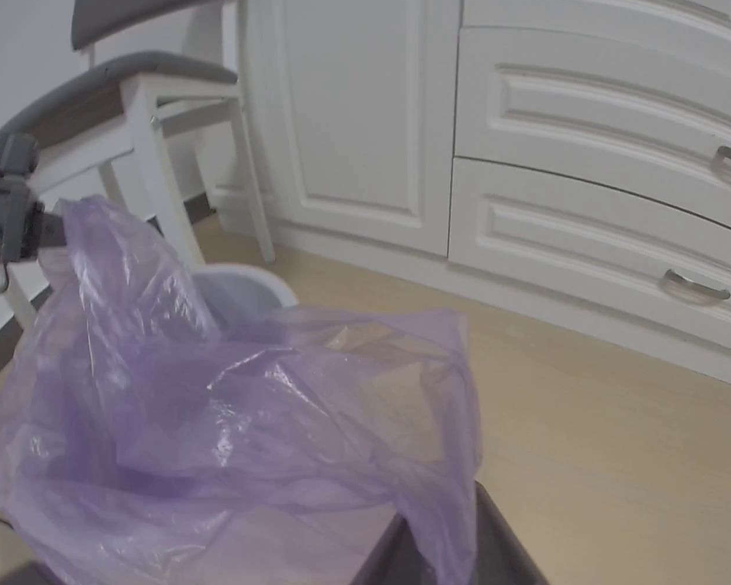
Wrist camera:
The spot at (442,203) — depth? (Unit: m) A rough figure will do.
0.48 m.

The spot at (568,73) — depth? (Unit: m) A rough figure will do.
0.27 m.

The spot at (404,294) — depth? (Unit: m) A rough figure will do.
0.60 m.

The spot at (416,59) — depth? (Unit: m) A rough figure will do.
0.38 m.

